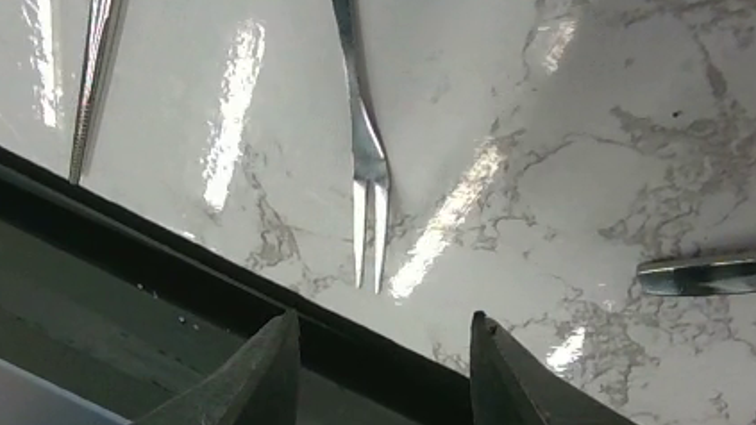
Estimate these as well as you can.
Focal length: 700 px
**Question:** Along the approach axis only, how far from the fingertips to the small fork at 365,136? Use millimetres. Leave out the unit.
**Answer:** 47

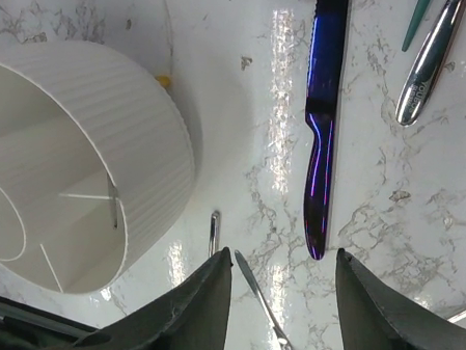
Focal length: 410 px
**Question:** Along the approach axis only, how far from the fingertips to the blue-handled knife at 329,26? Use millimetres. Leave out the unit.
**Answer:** 138

